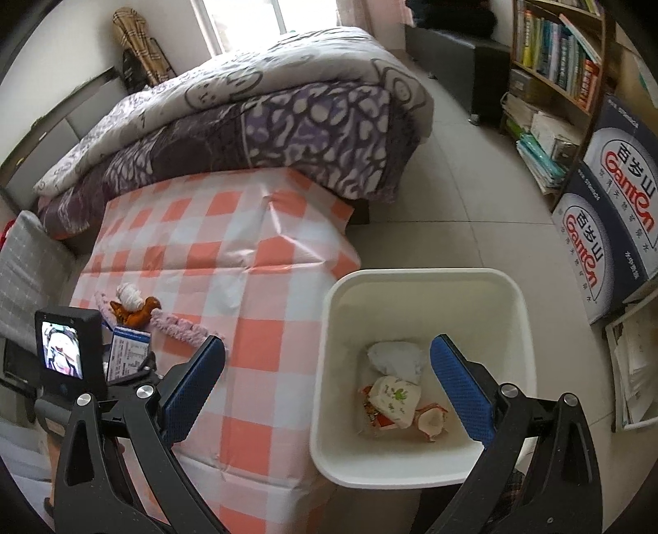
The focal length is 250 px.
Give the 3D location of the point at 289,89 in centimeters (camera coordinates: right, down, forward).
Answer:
(-7.6, -34.3, 39.1)

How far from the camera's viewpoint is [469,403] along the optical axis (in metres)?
0.070

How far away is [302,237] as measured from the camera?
0.326 m

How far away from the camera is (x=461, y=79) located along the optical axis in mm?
772

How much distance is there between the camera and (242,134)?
416 millimetres

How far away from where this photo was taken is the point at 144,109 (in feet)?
1.552

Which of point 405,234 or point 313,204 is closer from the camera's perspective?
point 313,204

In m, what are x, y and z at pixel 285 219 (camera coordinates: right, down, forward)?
(-0.062, -0.070, 0.350)

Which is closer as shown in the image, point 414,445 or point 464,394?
point 464,394

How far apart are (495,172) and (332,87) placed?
64.4cm

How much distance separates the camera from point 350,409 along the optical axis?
371 millimetres

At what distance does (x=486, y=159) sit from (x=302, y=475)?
39.47 inches

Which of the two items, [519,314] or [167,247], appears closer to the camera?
[519,314]

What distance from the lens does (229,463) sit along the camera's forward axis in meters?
0.187

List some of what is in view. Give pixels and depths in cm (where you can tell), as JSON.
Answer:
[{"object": "purple quilt", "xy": [267, 115], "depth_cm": 39.5}, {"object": "tissue", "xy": [394, 357], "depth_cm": 41.5}, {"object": "bookshelf", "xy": [554, 61]}, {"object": "grey cushion", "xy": [24, 267]}]

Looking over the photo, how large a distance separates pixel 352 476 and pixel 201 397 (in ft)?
0.590

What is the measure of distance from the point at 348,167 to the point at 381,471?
429mm

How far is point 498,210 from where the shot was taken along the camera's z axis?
1.985 feet
